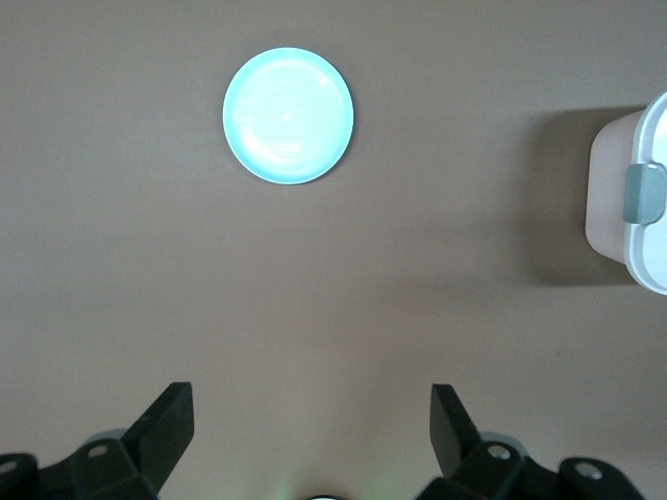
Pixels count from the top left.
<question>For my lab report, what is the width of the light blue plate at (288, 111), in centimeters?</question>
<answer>My estimate is 18.5 cm.</answer>
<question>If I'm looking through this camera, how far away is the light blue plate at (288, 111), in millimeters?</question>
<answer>576 mm, roughly.</answer>
